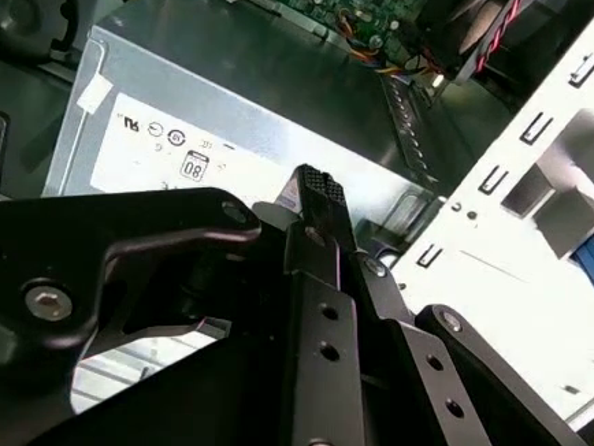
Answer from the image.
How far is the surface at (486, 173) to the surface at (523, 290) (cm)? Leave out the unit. 28.2
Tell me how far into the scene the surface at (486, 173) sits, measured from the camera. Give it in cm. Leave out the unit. 19.0
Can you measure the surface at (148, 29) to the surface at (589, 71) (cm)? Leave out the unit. 15.2
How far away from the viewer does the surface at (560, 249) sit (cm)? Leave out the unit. 36.7
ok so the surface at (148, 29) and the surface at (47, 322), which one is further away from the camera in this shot surface at (148, 29)
